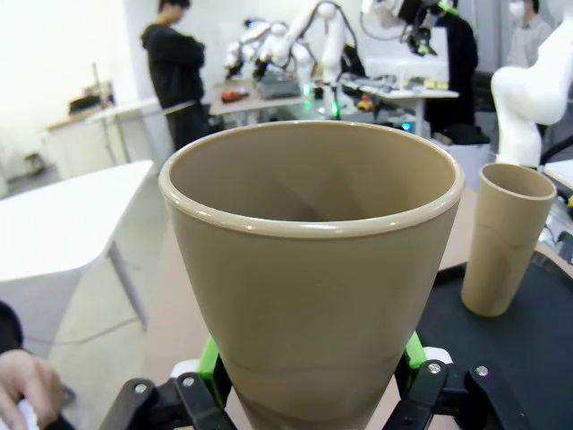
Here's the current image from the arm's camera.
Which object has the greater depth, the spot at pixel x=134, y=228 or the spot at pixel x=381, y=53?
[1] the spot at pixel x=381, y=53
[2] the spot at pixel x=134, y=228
2
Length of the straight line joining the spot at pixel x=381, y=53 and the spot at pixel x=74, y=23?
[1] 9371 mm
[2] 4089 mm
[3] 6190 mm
2
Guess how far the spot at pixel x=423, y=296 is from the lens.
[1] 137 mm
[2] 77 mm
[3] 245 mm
2
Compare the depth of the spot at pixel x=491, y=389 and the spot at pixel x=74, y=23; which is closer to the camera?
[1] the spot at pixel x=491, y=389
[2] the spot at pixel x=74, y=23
1
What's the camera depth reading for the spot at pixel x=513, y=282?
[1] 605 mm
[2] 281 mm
2
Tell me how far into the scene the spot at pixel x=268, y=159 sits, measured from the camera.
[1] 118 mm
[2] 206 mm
1
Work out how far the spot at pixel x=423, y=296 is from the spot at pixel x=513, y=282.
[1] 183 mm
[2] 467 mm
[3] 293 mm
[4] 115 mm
3
